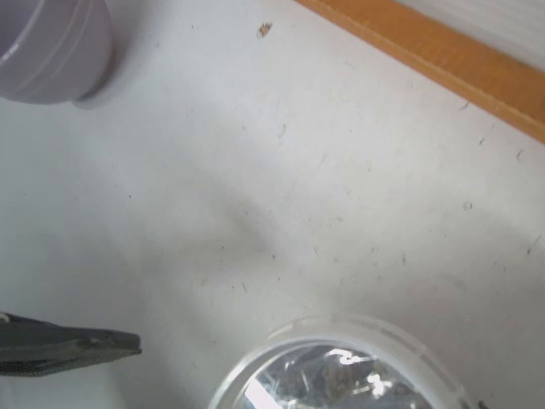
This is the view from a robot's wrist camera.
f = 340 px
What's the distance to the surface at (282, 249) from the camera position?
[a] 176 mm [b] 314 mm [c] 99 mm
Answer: a
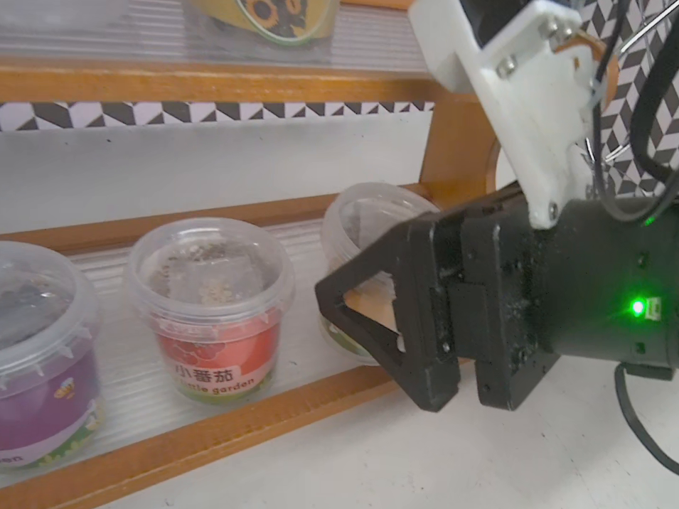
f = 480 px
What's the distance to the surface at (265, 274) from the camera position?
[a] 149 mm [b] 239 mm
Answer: b
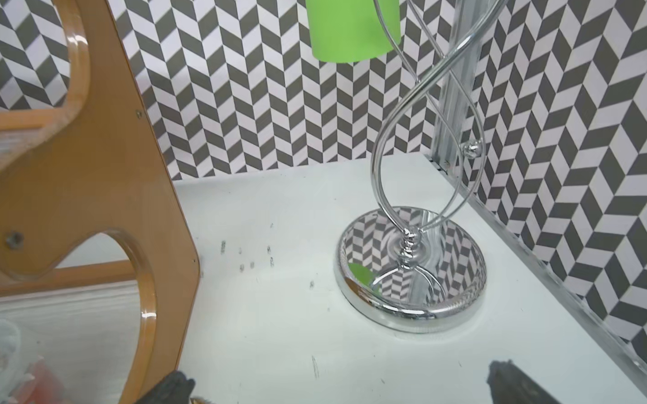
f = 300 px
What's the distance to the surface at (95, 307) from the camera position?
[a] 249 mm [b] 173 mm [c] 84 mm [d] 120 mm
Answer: a
